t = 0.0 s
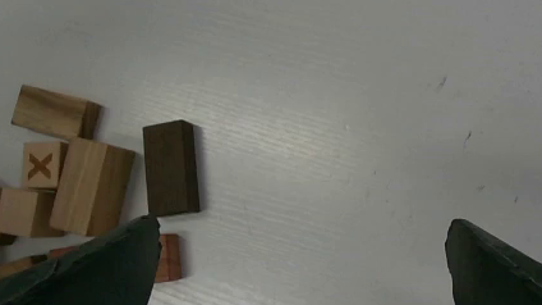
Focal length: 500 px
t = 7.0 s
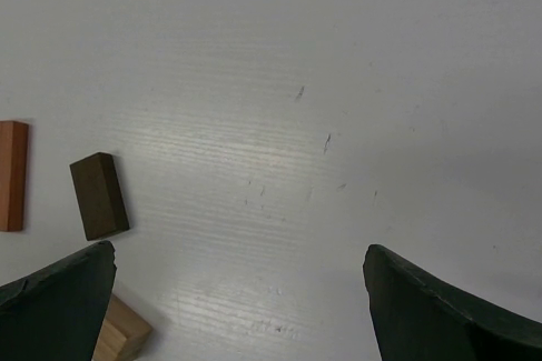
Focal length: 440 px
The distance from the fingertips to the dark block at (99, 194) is 7.7 inches.
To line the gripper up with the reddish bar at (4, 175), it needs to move 7.7 inches left.
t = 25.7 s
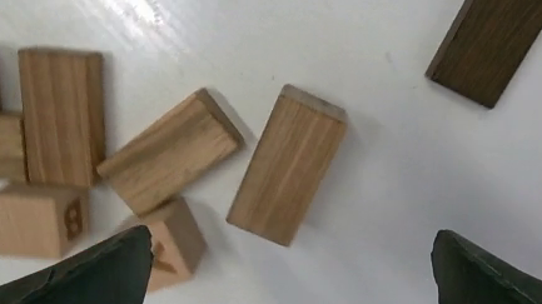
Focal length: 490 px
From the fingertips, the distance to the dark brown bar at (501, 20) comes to 4.7 inches.
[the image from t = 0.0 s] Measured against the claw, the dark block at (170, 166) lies left.
